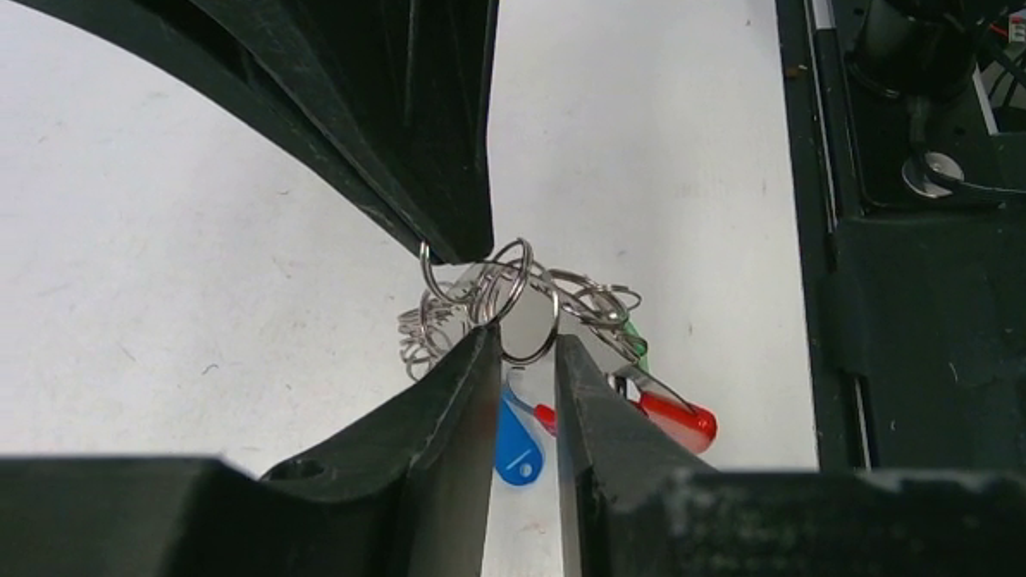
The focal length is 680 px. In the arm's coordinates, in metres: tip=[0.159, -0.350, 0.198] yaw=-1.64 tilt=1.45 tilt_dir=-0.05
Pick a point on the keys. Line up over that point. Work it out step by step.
Keys: at (517, 441)
Spot straight below the gripper: (604, 525)
Error right in the image ≈ -0.038 m
Error up in the image ≈ 0.035 m
Image right, in the arm's axes = (cos(yaw), sin(yaw)) = (cos(-1.64), sin(-1.64)) = (-0.069, -0.998)
Image up, in the arm's axes = (-sin(yaw), cos(yaw)) = (0.998, -0.069)
Move = error right · image right + error up · image up = -0.038 · (-0.069, -0.998) + 0.035 · (0.998, -0.069) = (0.038, 0.036) m
Target = tip + move = (0.159, -0.350) + (0.038, 0.036) = (0.197, -0.314) m
Length of the move = √(0.038² + 0.036²) = 0.052 m
Lined up already (within 0.02 m)? 0.052 ≥ 0.02, so no
